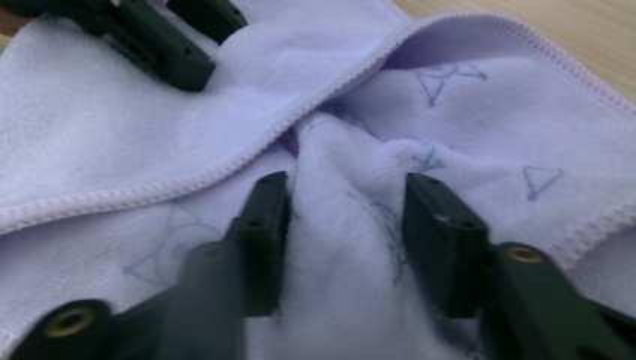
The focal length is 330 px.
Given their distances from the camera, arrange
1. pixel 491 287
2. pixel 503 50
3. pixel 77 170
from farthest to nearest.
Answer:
pixel 503 50 > pixel 77 170 > pixel 491 287

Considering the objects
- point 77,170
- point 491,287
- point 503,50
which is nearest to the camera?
point 491,287

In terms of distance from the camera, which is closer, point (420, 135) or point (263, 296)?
point (263, 296)

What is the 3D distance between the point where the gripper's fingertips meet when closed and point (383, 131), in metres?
0.03

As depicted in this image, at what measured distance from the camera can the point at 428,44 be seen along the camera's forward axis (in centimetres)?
12.8

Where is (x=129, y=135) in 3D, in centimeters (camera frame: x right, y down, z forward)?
(-6.6, -1.5, 11.3)

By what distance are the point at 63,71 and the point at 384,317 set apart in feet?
0.48

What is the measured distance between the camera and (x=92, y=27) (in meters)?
0.14

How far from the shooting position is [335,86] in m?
0.12

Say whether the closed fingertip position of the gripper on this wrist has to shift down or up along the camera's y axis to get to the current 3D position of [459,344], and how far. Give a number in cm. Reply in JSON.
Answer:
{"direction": "down", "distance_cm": 3.6}

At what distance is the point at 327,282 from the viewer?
0.273ft

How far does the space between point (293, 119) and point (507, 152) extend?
7.7cm

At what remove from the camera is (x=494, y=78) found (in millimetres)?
123

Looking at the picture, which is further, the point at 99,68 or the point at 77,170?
the point at 99,68

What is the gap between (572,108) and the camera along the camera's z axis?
0.12m

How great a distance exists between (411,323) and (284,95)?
0.10 metres

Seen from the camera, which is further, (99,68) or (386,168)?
(99,68)

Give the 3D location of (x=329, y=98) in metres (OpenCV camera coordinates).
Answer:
(0.004, -0.029, 0.117)

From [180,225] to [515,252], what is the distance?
89mm

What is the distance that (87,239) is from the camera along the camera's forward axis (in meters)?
0.09

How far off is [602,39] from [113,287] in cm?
23.6

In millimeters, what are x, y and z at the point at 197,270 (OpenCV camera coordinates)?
(-23, 17, 62)

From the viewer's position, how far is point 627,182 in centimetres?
9.1

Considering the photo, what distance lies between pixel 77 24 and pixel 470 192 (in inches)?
7.15

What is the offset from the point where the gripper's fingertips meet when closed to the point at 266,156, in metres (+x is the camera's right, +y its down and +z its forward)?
(-0.027, -0.015, 0.006)

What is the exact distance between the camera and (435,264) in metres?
0.08

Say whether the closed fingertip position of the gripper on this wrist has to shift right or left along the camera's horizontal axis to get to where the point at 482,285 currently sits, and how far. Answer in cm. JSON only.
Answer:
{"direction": "right", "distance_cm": 2.8}
